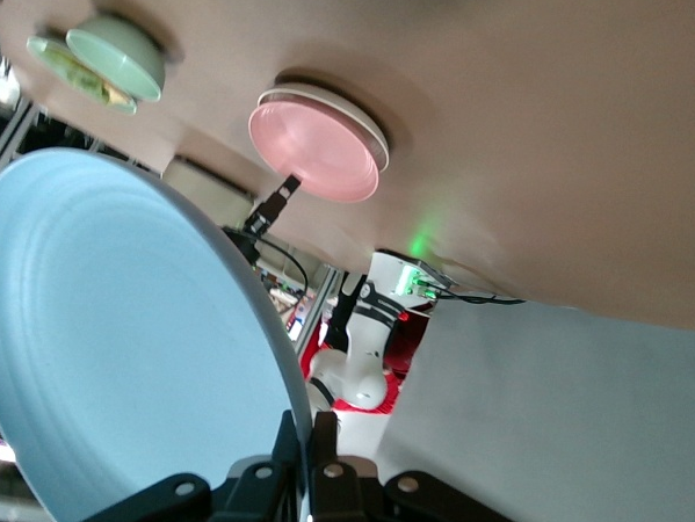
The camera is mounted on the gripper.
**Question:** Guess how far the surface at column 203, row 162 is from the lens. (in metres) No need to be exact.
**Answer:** Around 1.13 metres.

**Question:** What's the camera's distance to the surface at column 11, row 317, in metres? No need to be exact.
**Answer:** Around 0.20 metres.

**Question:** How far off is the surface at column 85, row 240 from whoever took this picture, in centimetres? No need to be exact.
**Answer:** Around 18 centimetres.

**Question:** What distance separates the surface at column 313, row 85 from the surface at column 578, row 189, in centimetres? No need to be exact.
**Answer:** Around 35 centimetres.

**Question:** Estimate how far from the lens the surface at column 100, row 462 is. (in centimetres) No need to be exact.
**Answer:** Around 20 centimetres.

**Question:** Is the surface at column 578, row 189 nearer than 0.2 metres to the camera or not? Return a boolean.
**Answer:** False

